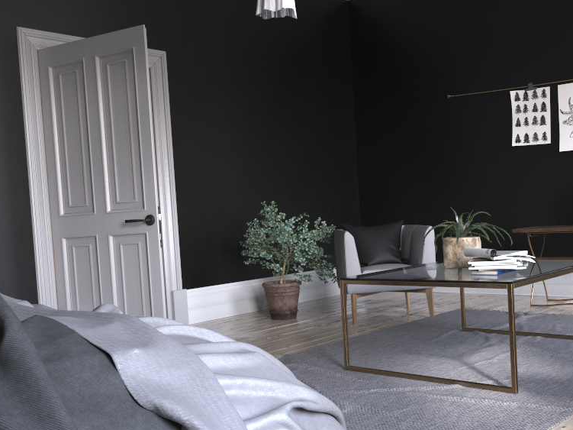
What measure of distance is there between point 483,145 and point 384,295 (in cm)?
196

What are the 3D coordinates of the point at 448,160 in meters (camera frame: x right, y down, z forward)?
(1.79, -0.60, 7.48)

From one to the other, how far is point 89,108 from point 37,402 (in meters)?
4.21

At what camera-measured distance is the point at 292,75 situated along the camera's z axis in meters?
7.57

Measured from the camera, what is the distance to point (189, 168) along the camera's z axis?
21.2 feet

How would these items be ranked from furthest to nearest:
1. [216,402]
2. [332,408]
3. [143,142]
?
[143,142] > [332,408] > [216,402]

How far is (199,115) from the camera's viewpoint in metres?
6.59

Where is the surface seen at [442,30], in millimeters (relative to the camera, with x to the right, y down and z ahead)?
(1708, -2011, 7474)

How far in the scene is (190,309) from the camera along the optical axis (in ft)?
20.8

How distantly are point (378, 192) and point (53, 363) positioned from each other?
6.94 m

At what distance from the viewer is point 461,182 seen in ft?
24.2

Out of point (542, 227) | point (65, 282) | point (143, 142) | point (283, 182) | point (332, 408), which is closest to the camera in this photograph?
point (332, 408)

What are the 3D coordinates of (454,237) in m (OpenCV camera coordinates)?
(1.08, 0.15, 4.33)

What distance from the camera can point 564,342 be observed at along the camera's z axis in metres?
4.44

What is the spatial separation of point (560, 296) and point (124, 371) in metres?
6.04

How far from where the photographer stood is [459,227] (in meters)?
4.17

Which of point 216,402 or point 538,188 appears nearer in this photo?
point 216,402

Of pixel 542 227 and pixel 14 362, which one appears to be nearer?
pixel 14 362

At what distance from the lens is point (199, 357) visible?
161cm

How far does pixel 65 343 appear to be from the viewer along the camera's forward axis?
1.51 meters

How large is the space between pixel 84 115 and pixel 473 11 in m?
4.26

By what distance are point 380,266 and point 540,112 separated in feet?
7.85
